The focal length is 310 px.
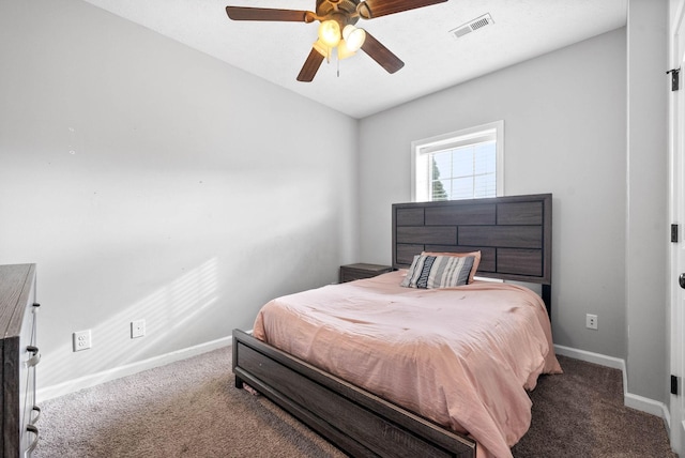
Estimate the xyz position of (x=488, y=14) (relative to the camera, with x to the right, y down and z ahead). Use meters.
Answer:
(1.07, -1.58, 2.29)

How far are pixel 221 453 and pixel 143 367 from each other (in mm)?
1332

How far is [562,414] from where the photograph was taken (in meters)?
1.83

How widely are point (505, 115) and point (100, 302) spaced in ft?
12.5

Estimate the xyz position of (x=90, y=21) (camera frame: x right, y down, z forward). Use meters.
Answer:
(-1.80, -1.48, 2.22)

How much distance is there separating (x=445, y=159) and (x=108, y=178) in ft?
10.6

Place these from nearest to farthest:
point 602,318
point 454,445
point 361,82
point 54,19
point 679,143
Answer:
point 454,445 → point 679,143 → point 54,19 → point 602,318 → point 361,82

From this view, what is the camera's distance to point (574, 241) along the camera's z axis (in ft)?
8.67

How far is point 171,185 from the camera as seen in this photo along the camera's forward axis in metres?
2.62

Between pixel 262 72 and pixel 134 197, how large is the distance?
1.72m

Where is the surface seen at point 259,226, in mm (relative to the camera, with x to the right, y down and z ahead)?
(-862, -28, 3240)

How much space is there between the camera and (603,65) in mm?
2514

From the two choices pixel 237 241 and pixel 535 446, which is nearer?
pixel 535 446

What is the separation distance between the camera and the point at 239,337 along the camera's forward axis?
2.16m

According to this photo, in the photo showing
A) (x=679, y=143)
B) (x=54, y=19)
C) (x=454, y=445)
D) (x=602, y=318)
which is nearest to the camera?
(x=454, y=445)

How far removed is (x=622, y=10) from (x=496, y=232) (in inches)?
72.4

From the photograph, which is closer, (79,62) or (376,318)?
(376,318)

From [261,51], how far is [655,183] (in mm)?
3021

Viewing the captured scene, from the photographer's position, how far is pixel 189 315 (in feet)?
8.98

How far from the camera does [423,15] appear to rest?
2295mm

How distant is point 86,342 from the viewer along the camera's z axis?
2203 mm

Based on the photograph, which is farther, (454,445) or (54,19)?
(54,19)

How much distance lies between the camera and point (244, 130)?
3119mm
